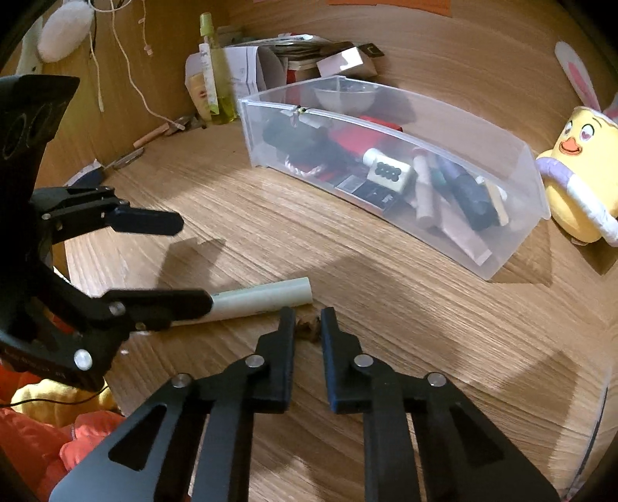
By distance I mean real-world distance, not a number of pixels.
point (250, 99) ↔ point (489, 318) distance:
26.7 cm
distance from camera to point (221, 94):
31.8 cm
camera depth of point (489, 318):
12.0 cm
viewer distance to point (187, 142):
32.2 cm
depth of point (223, 122):
35.4 cm
point (403, 308) range from camera:
13.2 cm
front-most of point (250, 99), point (192, 275):
point (192, 275)
true distance point (187, 142) to point (192, 275):
28.3 cm
